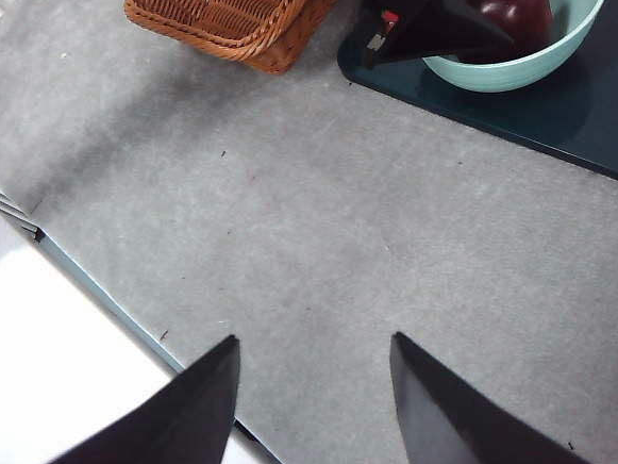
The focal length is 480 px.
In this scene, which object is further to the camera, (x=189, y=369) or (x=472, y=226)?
(x=472, y=226)

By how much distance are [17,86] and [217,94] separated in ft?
0.992

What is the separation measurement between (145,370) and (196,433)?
0.295m

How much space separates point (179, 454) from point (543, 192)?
0.282 metres

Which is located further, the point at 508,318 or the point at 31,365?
the point at 31,365

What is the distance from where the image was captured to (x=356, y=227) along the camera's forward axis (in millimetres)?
339

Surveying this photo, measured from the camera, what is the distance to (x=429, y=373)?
97 mm

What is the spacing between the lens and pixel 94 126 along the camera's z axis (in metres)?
0.498

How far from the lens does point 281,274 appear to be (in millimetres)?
347

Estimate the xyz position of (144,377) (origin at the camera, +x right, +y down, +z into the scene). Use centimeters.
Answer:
(-12.2, 10.8, 35.7)

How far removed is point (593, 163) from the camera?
290 millimetres

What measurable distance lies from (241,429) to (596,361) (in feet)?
0.710

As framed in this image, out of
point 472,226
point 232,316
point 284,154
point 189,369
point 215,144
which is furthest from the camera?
point 215,144

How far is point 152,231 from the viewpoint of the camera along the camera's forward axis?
0.410 m

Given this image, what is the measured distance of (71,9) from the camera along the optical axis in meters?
0.607

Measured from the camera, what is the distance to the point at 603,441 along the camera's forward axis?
240 millimetres

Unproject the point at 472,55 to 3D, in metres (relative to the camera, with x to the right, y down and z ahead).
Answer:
(0.104, -0.112, 0.305)

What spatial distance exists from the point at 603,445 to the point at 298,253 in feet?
0.691

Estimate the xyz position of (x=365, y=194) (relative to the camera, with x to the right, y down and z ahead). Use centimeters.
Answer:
(4.1, -2.7, 34.6)

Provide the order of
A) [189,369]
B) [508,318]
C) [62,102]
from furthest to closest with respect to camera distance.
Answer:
[62,102] > [508,318] > [189,369]

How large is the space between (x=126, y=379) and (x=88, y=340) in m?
0.055

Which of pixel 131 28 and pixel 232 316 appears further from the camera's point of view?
pixel 131 28

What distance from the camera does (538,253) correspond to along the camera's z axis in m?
0.286
